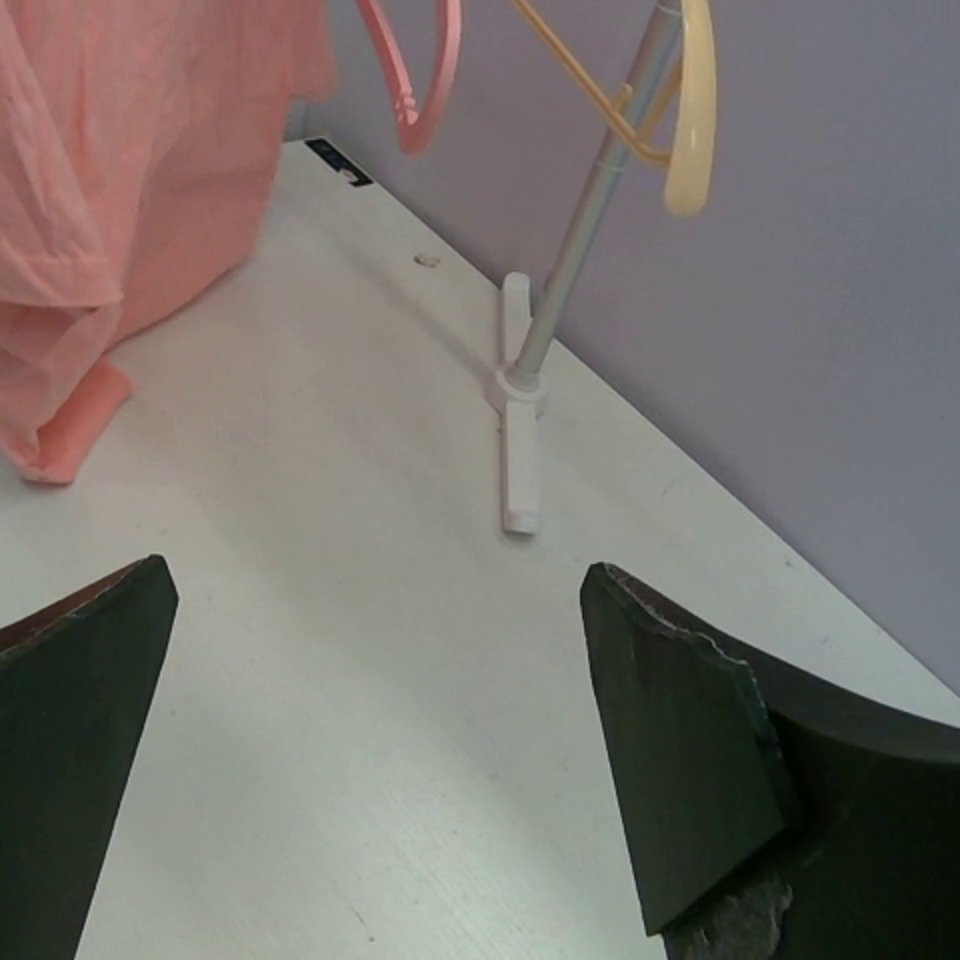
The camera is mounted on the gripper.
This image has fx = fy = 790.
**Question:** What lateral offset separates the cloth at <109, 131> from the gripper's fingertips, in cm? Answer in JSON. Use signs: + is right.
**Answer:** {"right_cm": -17.5}

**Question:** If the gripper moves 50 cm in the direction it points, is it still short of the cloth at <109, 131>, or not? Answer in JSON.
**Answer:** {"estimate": false}

